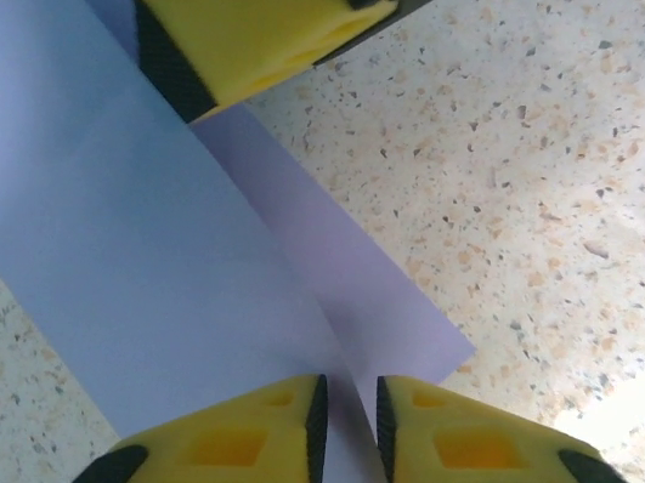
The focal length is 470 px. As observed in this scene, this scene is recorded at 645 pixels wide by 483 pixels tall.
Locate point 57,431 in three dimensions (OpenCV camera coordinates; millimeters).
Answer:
(-86, 62, 159)

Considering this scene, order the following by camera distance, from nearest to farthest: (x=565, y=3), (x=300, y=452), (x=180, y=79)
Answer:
(x=300, y=452) → (x=180, y=79) → (x=565, y=3)

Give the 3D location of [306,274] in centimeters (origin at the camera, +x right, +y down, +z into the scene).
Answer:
(-0.4, 0.9, 13.6)

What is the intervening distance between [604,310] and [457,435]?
71mm

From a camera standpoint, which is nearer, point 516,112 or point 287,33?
point 287,33

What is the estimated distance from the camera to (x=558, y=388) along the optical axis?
11.9 centimetres

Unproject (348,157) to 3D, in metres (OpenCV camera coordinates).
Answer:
(0.007, -0.024, 0.133)

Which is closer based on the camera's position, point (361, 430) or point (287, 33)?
point (287, 33)

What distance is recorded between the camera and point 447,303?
126mm

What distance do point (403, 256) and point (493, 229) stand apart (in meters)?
0.03

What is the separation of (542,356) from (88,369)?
133 mm

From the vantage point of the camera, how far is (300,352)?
0.390 feet

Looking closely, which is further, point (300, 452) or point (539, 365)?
point (539, 365)

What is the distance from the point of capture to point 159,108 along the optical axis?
111mm

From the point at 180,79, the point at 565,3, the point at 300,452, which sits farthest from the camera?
the point at 565,3

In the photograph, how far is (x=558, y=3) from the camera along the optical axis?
0.12m

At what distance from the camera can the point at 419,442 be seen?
0.07 metres

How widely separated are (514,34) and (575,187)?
43mm

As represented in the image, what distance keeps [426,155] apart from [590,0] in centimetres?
5.7

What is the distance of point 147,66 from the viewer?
0.337 feet

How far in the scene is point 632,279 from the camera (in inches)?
4.51

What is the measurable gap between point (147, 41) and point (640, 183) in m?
0.12

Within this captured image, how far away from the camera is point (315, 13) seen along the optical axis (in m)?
0.07
